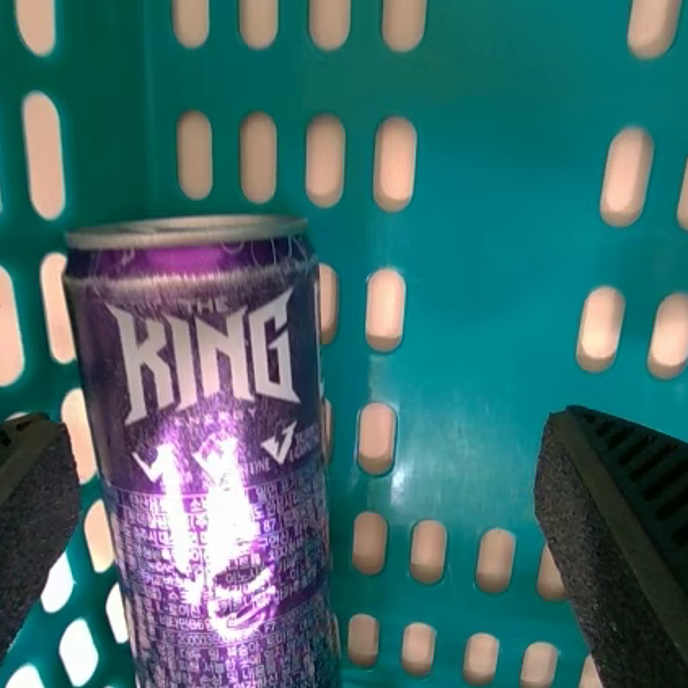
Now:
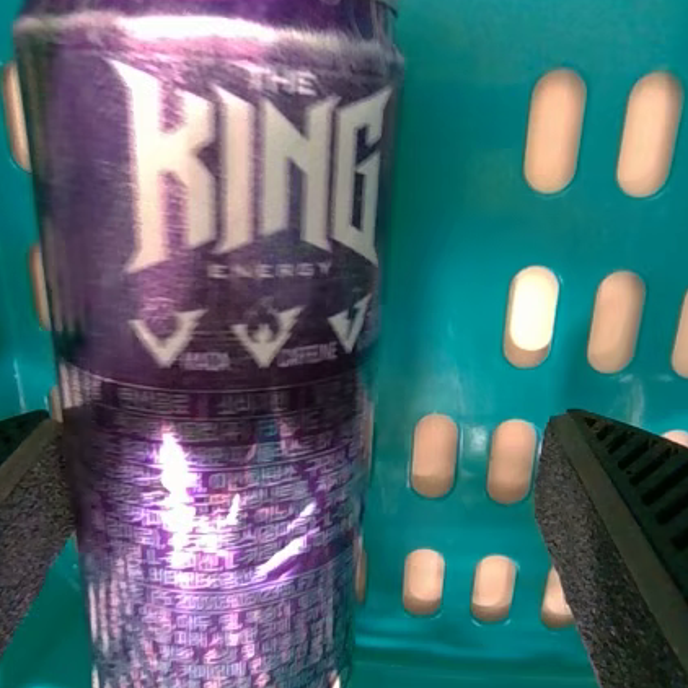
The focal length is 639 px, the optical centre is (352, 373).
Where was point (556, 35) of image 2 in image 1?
[604, 261]
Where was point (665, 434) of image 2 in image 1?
hidden
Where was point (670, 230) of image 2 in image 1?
out of view
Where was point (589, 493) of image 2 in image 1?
on the gripper
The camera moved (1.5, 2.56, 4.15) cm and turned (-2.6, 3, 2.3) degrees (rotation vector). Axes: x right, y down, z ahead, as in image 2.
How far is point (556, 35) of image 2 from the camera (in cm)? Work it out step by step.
Same point in image 1: (604, 261)
Lens distortion: small
Corrected for the turn = (604, 261) rotated by (2.6, -3, -2.3) degrees = (563, 224)
Shift in y = 224 - 35 = 189 px
Pixels from centre = 224 - 373 = -149 px
Depth = (focal length * move down - pixels from centre * move ahead) / shift = (639 * 2.56 - (-149) * 4.15) / 189 = (1635.84 - (-618.35)) / 189 = 2254.19 / 189 = 11.9 cm
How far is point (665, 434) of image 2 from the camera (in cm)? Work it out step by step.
Same point in image 1: hidden, so can't triangulate
Estimated depth ≈ 14.3 cm
